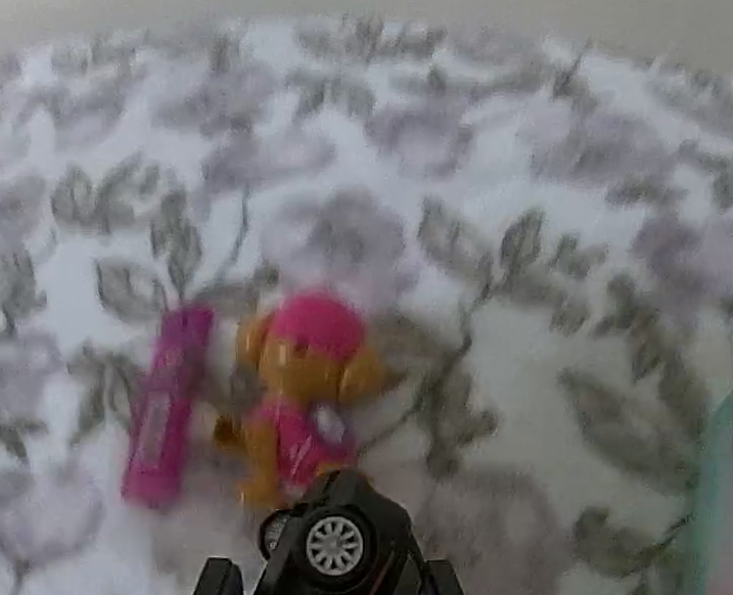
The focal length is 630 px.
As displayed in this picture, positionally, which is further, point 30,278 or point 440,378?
point 30,278

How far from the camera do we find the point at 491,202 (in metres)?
0.268

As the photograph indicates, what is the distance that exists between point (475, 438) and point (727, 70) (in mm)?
289

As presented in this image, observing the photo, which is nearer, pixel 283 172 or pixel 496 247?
pixel 496 247

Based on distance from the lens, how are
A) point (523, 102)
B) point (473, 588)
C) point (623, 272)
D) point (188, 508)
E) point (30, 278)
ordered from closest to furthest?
1. point (473, 588)
2. point (188, 508)
3. point (623, 272)
4. point (30, 278)
5. point (523, 102)

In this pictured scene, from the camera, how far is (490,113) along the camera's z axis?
305 mm

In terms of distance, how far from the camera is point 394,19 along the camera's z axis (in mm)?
378

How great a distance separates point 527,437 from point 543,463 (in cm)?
1.1

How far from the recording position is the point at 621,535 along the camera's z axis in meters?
0.178

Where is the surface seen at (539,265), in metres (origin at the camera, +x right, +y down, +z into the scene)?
(0.069, -0.014, 0.245)

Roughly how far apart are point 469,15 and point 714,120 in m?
0.166

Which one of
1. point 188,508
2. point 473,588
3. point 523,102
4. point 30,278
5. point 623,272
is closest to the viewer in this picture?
point 473,588

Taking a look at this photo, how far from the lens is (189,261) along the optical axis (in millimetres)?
272

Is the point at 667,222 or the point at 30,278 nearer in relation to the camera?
the point at 667,222

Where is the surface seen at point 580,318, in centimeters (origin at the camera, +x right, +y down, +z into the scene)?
(8.0, 0.6, 22.8)

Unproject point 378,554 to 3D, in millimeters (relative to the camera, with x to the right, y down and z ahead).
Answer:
(2, 41, 96)

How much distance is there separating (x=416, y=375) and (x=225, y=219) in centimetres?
12.1

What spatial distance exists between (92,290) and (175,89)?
0.516ft

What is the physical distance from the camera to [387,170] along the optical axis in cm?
28.9

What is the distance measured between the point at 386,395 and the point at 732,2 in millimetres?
324

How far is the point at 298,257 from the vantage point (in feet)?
0.862

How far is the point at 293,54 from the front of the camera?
365 mm

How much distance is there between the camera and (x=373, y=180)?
285 millimetres
